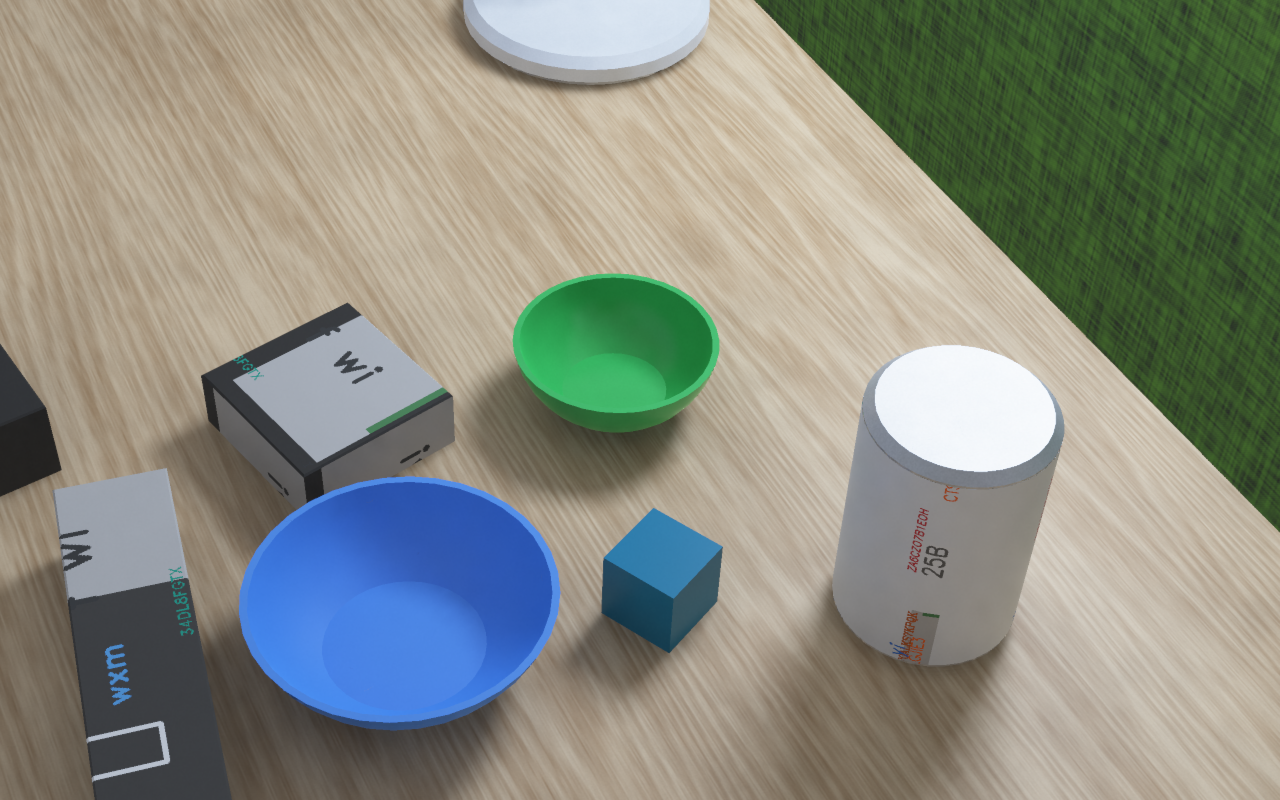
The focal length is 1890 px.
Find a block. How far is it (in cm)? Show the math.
Pixel: (661, 579)
Edge pixels: (630, 629), (690, 528)
Size in pixels = sqrt((690 - 630)^2 + (629 - 528)^2) = 117 px
Physical size ≈ 4.6 cm
Depth = focal length * physical size / size in pixels = 1890 * 4.6 / 117 = 74.3 cm
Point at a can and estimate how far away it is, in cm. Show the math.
Pixel: (944, 503)
Edge pixels: (902, 661), (980, 349)
Size in pixels = sqrt((980 - 902)^2 + (661 - 349)^2) = 322 px
Physical size ≈ 12.6 cm
Depth = focal length * physical size / size in pixels = 1890 * 12.6 / 322 = 74.0 cm
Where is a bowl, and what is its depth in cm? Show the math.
Pixel: (399, 602)
Edge pixels: (239, 603), (558, 603)
Size in pixels = 558 - 239 = 319 px
Physical size ≈ 11.9 cm
Depth = focal length * physical size / size in pixels = 1890 * 11.9 / 319 = 70.5 cm
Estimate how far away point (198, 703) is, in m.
0.671
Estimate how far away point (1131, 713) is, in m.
0.731
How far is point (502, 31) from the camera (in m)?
1.021
